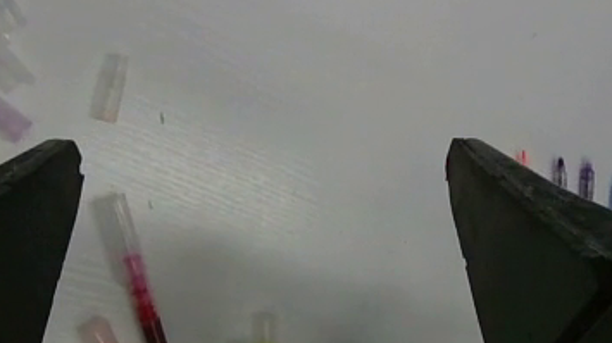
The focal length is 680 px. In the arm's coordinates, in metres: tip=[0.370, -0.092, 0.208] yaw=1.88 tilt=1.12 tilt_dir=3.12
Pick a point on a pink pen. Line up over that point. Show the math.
Pink pen: pixel (114, 214)
Going straight down, the gripper lands at: (44, 162)
Offset right in the picture ≈ 0.035 m
Offset up in the picture ≈ -0.025 m
Picture right, in the arm's axes = (cos(yaw), sin(yaw)) = (cos(1.88), sin(1.88)) = (-0.304, 0.953)
Picture up, in the arm's axes = (-sin(yaw), cos(yaw)) = (-0.953, -0.304)
Move = offset right × picture right + offset up × picture up = 0.035 × (-0.304, 0.953) + (-0.025) × (-0.953, -0.304) = (0.013, 0.041) m
Target = tip + move = (0.370, -0.092) + (0.013, 0.041) = (0.383, -0.051) m
Length of the move = √(0.013² + 0.041²) = 0.043 m
Lined up already (within 0.02 m)? 0.043 ≥ 0.02, so no
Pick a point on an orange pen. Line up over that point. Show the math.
Orange pen: pixel (99, 335)
Going straight down, the gripper lands at: (44, 162)
Offset right in the picture ≈ 0.029 m
Offset up in the picture ≈ -0.082 m
Picture right, in the arm's axes = (cos(yaw), sin(yaw)) = (cos(1.88), sin(1.88)) = (-0.304, 0.953)
Picture up, in the arm's axes = (-sin(yaw), cos(yaw)) = (-0.953, -0.304)
Move = offset right × picture right + offset up × picture up = 0.029 × (-0.304, 0.953) + (-0.082) × (-0.953, -0.304) = (0.069, 0.053) m
Target = tip + move = (0.370, -0.092) + (0.069, 0.053) = (0.439, -0.039) m
Length of the move = √(0.069² + 0.053²) = 0.087 m
Lined up already (within 0.02 m)? 0.087 ≥ 0.02, so no
